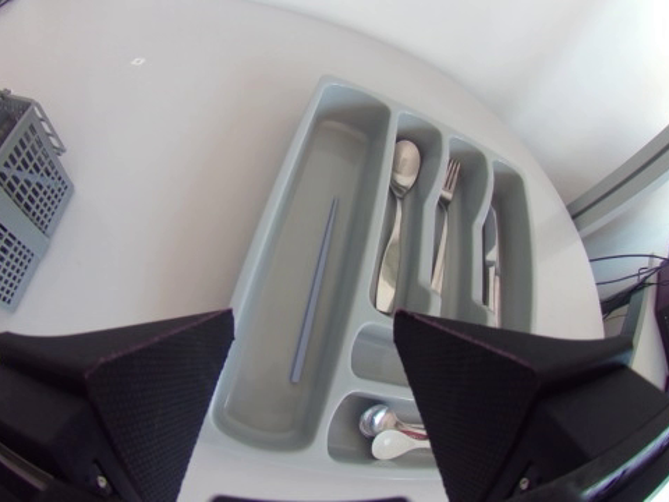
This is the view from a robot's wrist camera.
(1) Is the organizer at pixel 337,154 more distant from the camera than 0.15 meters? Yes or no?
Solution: yes
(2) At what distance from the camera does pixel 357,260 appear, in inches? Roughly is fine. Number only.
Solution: 10
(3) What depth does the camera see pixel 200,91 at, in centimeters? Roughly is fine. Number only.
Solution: 32
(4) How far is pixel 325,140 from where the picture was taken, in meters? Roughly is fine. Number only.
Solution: 0.34
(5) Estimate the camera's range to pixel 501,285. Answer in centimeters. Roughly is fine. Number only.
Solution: 33
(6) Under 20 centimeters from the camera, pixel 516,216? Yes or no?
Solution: no
